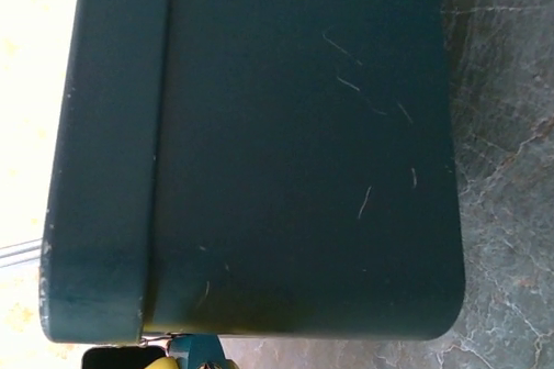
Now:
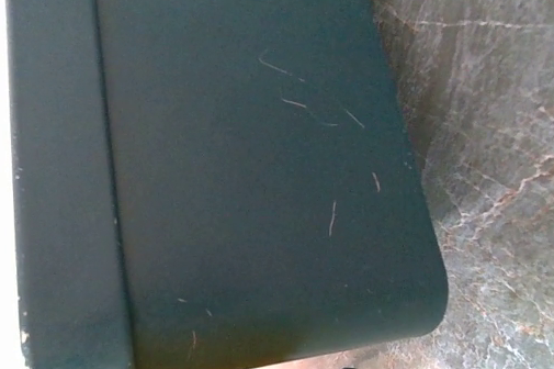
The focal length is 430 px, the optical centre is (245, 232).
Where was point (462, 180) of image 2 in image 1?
[469, 149]
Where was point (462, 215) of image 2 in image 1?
[468, 182]
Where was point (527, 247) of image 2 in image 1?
[524, 204]
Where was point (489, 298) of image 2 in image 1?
[491, 257]
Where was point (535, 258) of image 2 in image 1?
[531, 213]
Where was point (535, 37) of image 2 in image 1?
[533, 17]
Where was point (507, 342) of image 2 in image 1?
[506, 297]
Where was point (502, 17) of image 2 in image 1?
[506, 2]
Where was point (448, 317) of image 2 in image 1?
hidden
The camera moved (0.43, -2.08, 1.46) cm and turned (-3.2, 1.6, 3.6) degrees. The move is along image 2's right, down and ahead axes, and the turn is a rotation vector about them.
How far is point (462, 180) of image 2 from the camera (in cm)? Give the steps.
In image 1: (469, 149)
Lens distortion: small
With the camera's turn undone = (469, 149) rotated by (3.2, -1.6, -3.6) degrees = (450, 112)
Disparity in y = 112 - 180 = -68 px
Pixels from centre = 112 - 232 = -120 px
Depth = (focal length * move down - pixels from centre * move ahead) / disparity = (430 * (-2.08) - (-120) * 1.46) / (-68) = (-894.4 - (-175.2)) / (-68) = -719.2 / (-68) = 10.6 cm
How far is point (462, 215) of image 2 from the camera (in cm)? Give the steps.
In image 1: (468, 182)
Lens distortion: small
With the camera's turn undone = (468, 182) rotated by (3.2, -1.6, -3.6) degrees = (451, 145)
Disparity in y = 145 - 215 = -70 px
Pixels from centre = 145 - 232 = -87 px
Depth = (focal length * move down - pixels from centre * move ahead) / disparity = (430 * (-2.08) - (-87) * 1.46) / (-70) = (-894.4 - (-127.02)) / (-70) = -767.38 / (-70) = 11.0 cm
